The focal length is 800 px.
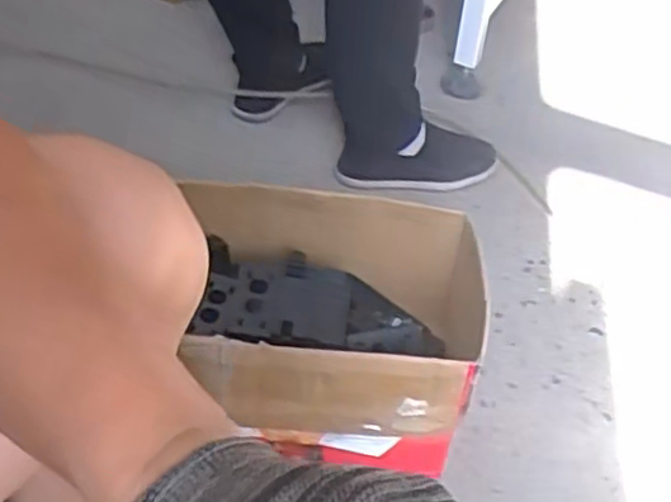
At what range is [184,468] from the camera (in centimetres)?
24.1

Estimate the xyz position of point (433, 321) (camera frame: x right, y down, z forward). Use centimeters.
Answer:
(12.9, 9.1, 101.6)

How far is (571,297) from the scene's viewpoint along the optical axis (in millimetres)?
1057

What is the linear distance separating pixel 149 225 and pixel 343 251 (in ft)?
1.820

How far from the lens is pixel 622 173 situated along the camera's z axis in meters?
1.327

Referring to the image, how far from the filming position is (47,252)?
31.6 cm

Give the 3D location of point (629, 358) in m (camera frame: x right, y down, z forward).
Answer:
(0.423, 0.154, 1.093)

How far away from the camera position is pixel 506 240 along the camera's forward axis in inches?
45.05

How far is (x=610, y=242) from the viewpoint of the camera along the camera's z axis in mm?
1145

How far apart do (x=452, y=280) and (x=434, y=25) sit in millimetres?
716

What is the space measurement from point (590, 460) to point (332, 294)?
13.90 inches

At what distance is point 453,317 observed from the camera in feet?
3.293

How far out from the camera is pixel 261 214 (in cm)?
94.6

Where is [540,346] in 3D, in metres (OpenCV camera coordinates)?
(0.268, 0.124, 1.001)

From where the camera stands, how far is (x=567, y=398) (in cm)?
95.3
